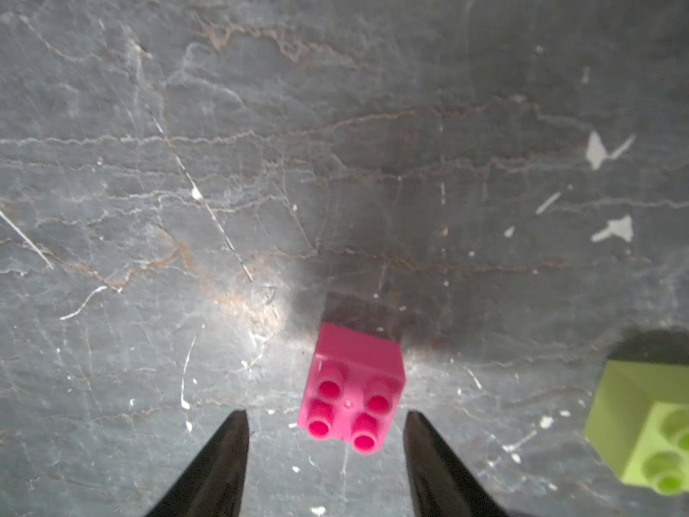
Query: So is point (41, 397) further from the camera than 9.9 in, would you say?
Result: No
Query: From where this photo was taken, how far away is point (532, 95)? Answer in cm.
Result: 8.6 cm
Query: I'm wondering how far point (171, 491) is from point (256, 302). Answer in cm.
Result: 6.2 cm
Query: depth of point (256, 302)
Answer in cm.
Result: 11.3 cm
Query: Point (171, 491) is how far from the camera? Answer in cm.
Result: 5.9 cm
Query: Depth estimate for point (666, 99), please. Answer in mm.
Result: 84 mm
